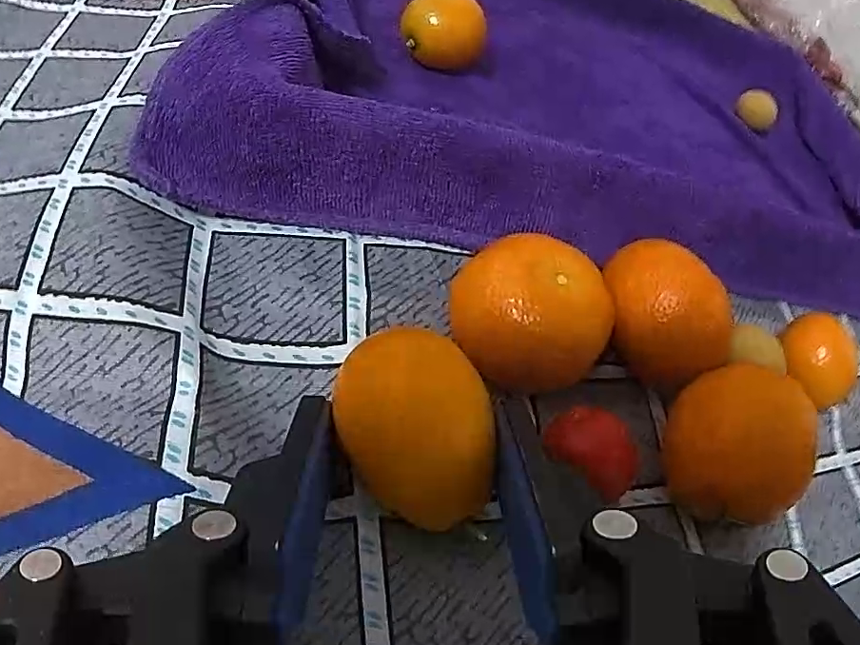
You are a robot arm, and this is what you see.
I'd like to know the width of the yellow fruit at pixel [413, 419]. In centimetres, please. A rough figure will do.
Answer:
3
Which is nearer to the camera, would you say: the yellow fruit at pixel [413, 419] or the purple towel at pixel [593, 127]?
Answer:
yellow fruit
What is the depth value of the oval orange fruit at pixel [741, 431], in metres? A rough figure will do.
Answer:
0.11
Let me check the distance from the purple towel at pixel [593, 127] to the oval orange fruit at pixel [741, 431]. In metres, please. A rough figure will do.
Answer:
0.15
